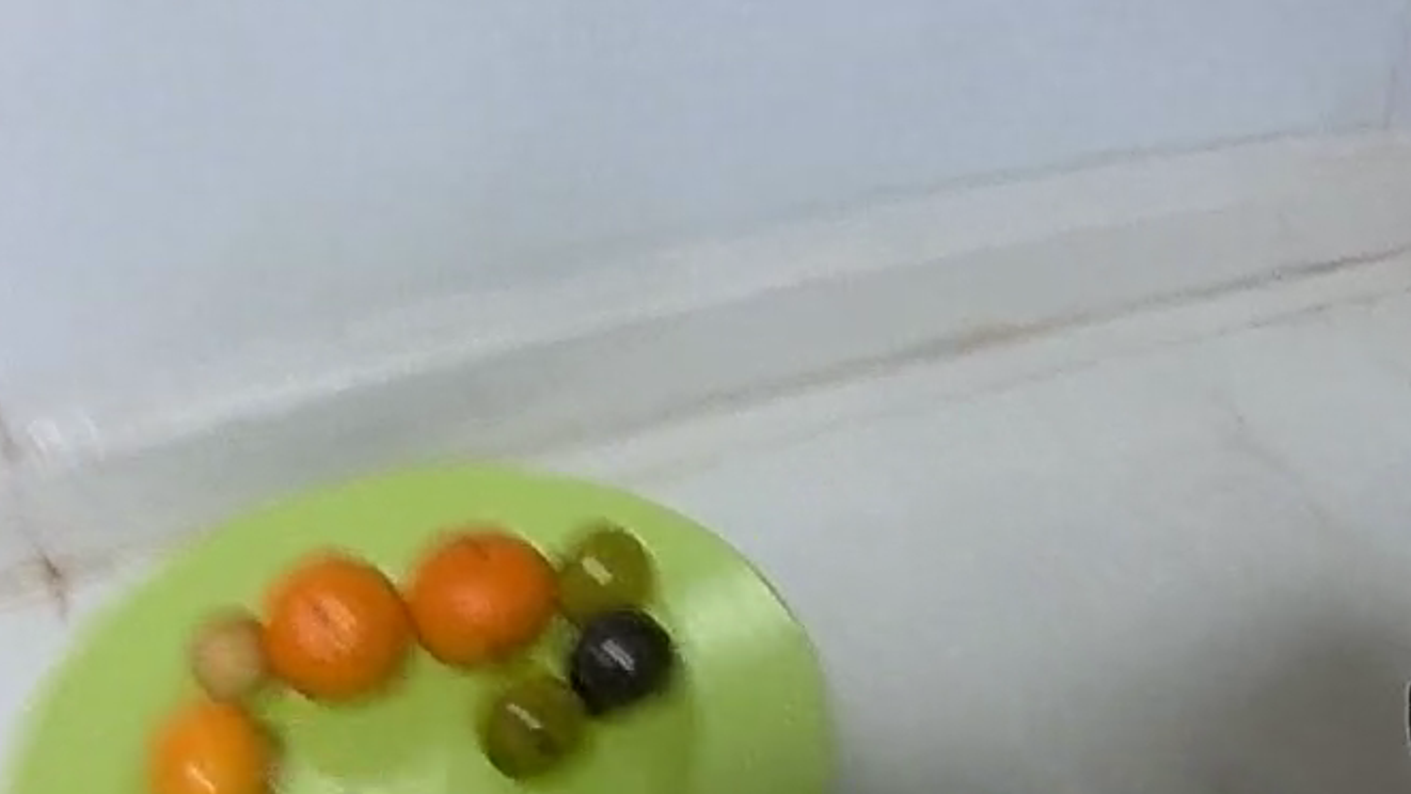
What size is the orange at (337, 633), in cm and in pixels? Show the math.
Physical span ≈ 3.9 cm
Edges: (337, 553), (337, 701)
Span in the image = 701 - 553 = 148 px
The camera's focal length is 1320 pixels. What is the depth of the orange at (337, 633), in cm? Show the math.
Depth = focal length * physical span / span in the image = 1320 * 3.9 / 148 = 34.8 cm
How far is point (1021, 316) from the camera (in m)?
0.505
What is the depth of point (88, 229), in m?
0.346
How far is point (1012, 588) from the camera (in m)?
0.391
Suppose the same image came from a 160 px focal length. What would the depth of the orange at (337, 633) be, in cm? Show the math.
Depth = focal length * physical span / span in the image = 160 * 3.9 / 148 = 4.2 cm
